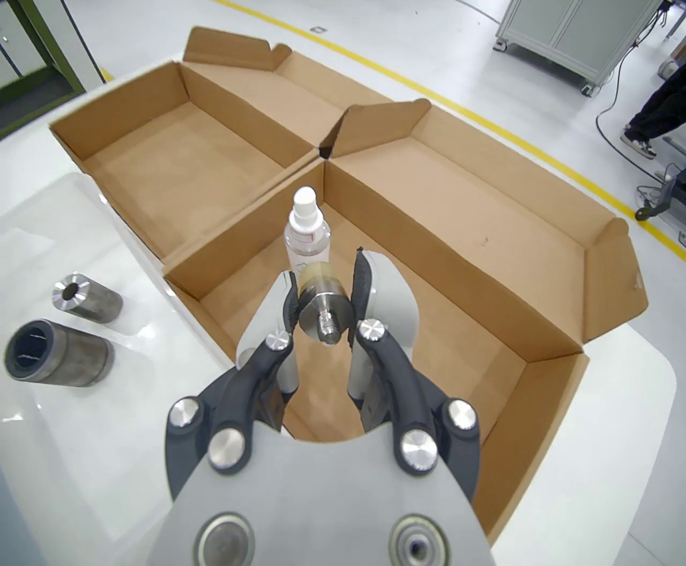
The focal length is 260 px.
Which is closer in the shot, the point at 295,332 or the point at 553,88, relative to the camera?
the point at 295,332

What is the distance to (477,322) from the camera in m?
0.28

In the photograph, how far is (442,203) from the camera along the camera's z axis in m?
0.30

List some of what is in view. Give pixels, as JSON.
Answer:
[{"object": "clear tray", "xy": [65, 423]}, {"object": "clear bottle", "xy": [307, 228]}]

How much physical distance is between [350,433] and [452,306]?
17.1 cm

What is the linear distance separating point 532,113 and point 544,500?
2.06 m

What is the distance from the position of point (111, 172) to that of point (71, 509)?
407 mm

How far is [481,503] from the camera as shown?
17.9 cm

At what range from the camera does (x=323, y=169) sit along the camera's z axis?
302 millimetres

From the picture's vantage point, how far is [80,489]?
203 mm

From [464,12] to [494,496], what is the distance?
3.55m

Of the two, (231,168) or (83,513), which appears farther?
(231,168)

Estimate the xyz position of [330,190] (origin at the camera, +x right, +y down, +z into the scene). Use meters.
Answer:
(-0.005, -0.102, 0.324)

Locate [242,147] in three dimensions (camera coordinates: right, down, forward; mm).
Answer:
(-139, -188, 391)

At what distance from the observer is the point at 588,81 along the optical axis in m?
1.65

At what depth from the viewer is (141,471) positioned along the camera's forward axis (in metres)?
0.21

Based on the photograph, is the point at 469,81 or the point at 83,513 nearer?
the point at 83,513

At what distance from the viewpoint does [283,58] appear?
0.51 m
